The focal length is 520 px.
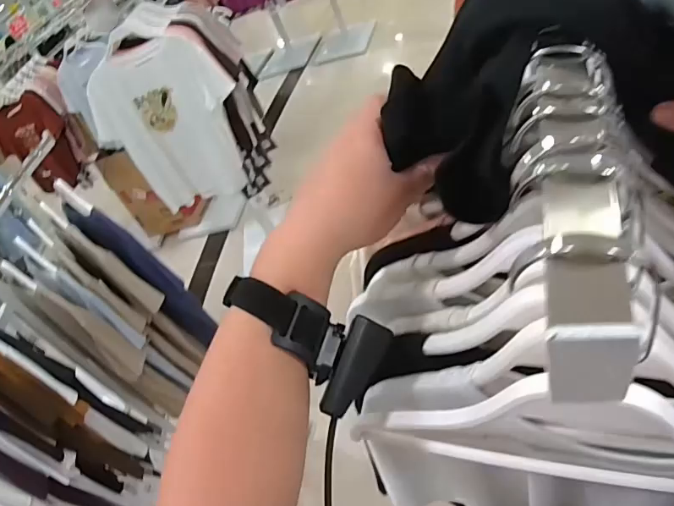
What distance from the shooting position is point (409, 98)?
364 millimetres

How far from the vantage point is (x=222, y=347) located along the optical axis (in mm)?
312

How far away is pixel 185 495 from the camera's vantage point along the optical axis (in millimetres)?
267

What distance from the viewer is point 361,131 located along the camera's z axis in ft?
1.194

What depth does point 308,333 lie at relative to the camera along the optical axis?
1.044ft

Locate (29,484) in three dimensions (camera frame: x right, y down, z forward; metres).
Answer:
(-0.591, 0.368, 0.759)

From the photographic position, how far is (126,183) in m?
2.626

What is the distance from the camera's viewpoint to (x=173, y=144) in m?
1.605

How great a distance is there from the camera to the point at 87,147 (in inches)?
92.65

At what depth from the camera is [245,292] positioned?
33.5cm
